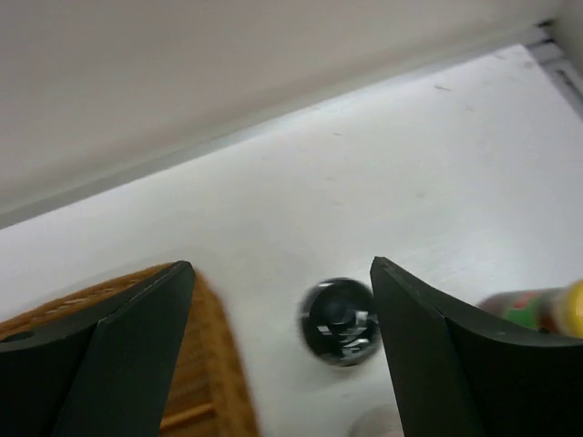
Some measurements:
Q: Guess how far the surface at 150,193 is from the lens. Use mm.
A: 429mm
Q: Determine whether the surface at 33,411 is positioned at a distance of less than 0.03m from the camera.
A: no
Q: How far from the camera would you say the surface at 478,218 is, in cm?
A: 35.3cm
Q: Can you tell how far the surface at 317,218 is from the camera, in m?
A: 0.381m
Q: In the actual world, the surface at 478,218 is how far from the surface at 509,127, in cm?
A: 11.5cm
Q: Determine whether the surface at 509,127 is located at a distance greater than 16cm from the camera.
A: yes
